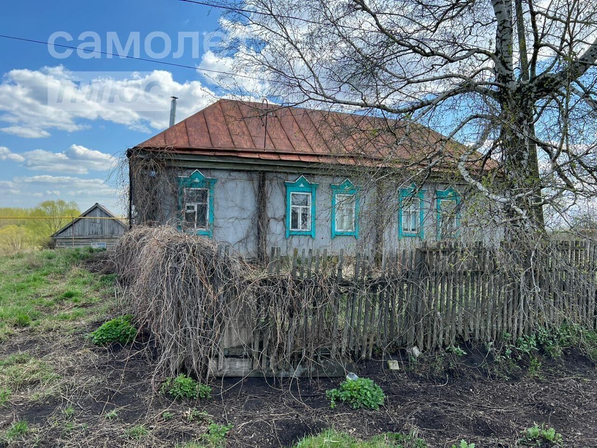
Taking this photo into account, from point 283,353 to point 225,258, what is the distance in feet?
4.28

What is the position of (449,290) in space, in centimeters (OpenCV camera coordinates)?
(207, 92, 462)

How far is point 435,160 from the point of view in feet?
19.0

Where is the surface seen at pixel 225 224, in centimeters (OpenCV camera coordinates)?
(-241, 1, 1108)

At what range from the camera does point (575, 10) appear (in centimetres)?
482

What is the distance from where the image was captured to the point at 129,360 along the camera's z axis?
4199mm

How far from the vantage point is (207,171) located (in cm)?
1092

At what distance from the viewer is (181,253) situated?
12.2ft

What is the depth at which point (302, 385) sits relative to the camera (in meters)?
3.87

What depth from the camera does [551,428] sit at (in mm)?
3289

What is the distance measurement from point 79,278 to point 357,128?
7569 millimetres

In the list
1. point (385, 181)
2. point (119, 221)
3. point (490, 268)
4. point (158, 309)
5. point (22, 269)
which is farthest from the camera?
point (119, 221)

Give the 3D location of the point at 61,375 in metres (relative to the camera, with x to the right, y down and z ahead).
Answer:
(-2.70, 1.73, 3.85)

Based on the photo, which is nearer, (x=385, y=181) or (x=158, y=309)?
(x=158, y=309)

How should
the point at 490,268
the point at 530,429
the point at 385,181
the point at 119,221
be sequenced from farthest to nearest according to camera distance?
the point at 119,221 → the point at 385,181 → the point at 490,268 → the point at 530,429

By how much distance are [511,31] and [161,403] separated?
7509 millimetres

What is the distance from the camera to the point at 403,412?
11.3 ft

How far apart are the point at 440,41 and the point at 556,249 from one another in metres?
4.17

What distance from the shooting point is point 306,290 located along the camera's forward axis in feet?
13.0

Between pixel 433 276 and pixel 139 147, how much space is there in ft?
30.4

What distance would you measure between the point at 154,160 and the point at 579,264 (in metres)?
10.6

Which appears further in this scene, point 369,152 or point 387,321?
point 369,152

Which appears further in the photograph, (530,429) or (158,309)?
(158,309)
